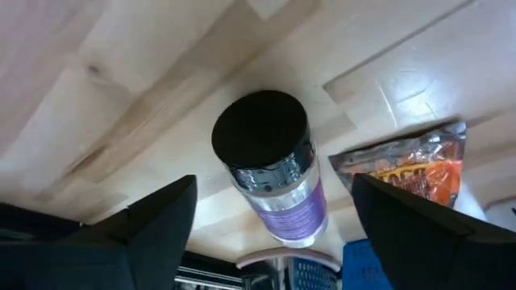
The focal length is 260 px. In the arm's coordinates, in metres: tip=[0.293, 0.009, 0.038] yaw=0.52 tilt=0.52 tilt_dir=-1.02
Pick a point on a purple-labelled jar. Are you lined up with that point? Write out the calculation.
Purple-labelled jar: at (270, 164)
Going straight down, the gripper lands at: (281, 180)
Gap right in the picture ~ -0.005 m
Gap up in the picture ~ 0.011 m
Picture right, in the arm's axes = (cos(yaw), sin(yaw)) = (cos(0.52), sin(0.52)) = (0.868, 0.497)
Picture up, in the arm's axes = (-sin(yaw), cos(yaw)) = (-0.497, 0.868)
Move = gap right * picture right + gap up * picture up = -0.005 * (0.868, 0.497) + 0.011 * (-0.497, 0.868) = (-0.010, 0.007) m
Target = tip + move = (0.293, 0.009) + (-0.010, 0.007) = (0.283, 0.016) m
Distance to move = sqrt((-0.010)**2 + 0.007**2) = 0.012 m
Lined up (within 0.02 m)? 0.012 < 0.02, so yes
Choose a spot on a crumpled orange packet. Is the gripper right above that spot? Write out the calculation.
Crumpled orange packet: at (411, 168)
Going straight down, the gripper lands at: (281, 180)
Gap right in the picture ~ 0.094 m
Gap up in the picture ~ -0.051 m (measured in the arm's xy plane; from this camera angle, the point appears above the landing spot)
Picture right, in the arm's axes = (cos(yaw), sin(yaw)) = (cos(0.52), sin(0.52)) = (0.868, 0.497)
Picture up, in the arm's axes = (-sin(yaw), cos(yaw)) = (-0.497, 0.868)
Move = gap right * picture right + gap up * picture up = 0.094 * (0.868, 0.497) + (-0.051) * (-0.497, 0.868) = (0.107, 0.002) m
Target = tip + move = (0.293, 0.009) + (0.107, 0.002) = (0.400, 0.011) m
Distance to move = sqrt(0.107**2 + 0.002**2) = 0.107 m
Lined up (within 0.02 m)? 0.107 >= 0.02, so no
